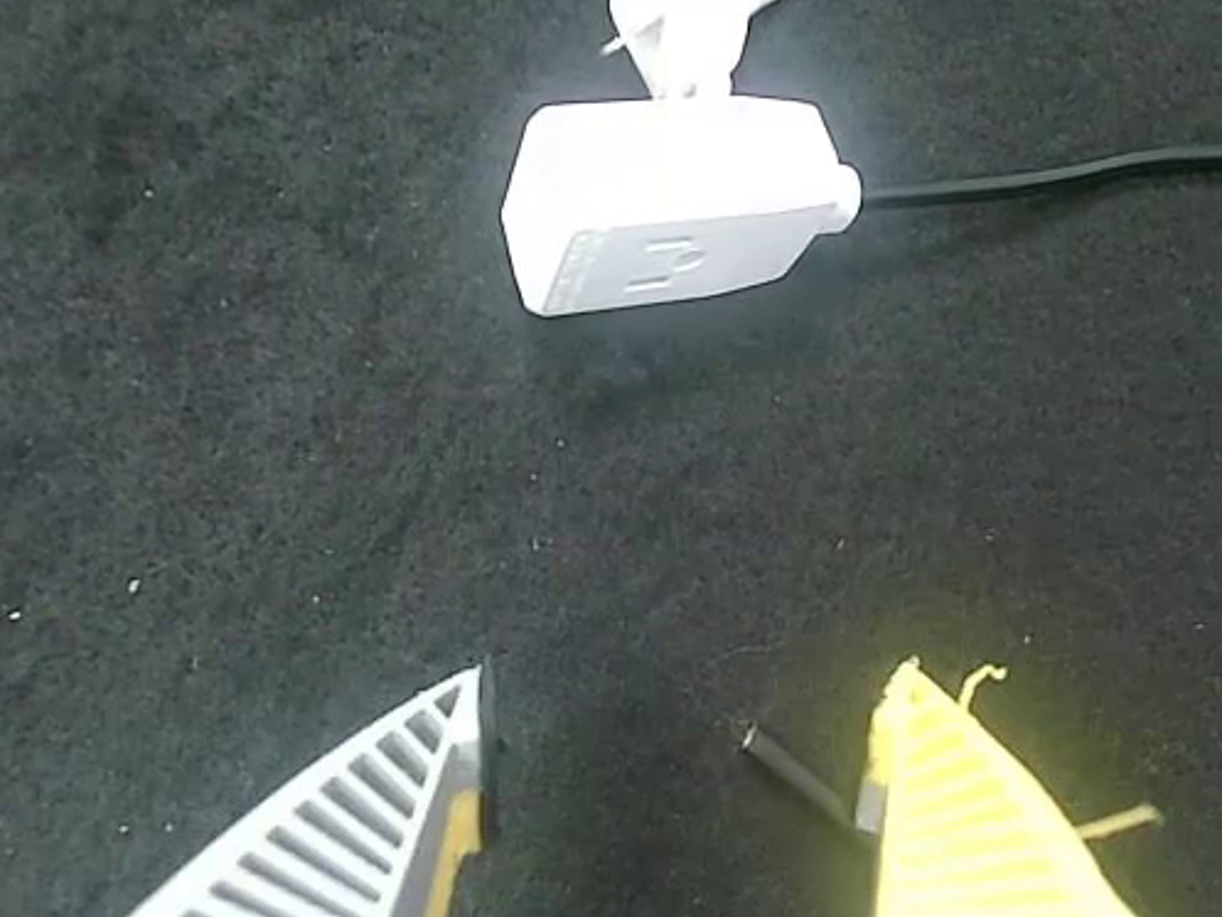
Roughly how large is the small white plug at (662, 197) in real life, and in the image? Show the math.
Actual span ≈ 5.9 cm
Endpoints: (501, 217), (855, 174)
Span in pixels = √((855 - 501)² + (217 - 174)²) = 357 px
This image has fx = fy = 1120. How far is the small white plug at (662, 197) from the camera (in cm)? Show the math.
Depth = focal length × actual span / span in pixels = 1120 × 5.9 / 357 = 18.5 cm
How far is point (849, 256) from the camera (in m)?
0.21
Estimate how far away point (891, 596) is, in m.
0.19
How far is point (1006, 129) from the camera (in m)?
0.23
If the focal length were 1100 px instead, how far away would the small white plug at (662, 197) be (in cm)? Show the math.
Depth = focal length × actual span / span in pixels = 1100 × 5.9 / 357 = 18.2 cm
